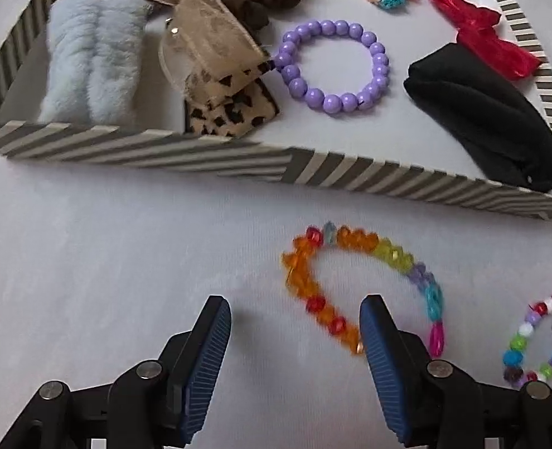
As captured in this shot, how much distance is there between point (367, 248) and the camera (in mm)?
146

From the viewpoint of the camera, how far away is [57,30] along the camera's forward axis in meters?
0.111

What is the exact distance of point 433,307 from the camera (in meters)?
0.137

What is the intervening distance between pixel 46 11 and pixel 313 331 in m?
0.218

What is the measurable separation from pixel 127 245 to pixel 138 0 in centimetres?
11.7

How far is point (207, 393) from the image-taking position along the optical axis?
0.086 meters

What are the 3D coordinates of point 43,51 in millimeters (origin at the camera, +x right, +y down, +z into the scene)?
(-130, -93, 139)

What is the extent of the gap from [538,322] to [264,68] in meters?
0.209

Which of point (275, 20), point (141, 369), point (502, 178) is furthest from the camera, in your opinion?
point (275, 20)

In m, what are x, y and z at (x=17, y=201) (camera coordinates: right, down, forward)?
(-0.124, -0.010, 0.130)

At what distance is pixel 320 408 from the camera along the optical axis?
0.130 m

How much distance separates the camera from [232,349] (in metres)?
0.131

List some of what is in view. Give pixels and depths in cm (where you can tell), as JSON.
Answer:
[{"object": "striped tray", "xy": [163, 156], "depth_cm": 12.8}, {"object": "leopard bow", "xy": [217, 64], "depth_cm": 12.9}, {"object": "rainbow crystal bracelet", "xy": [354, 241]}, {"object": "black pouch", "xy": [486, 120], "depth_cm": 15.2}, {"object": "red bow", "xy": [486, 28], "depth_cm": 18.5}, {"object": "multicolour round-bead bracelet", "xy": [527, 333]}]

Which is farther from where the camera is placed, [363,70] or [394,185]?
[363,70]

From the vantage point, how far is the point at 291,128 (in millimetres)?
159

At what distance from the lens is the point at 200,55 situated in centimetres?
12.9

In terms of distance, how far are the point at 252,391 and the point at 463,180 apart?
123 millimetres

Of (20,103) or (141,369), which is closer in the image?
(141,369)
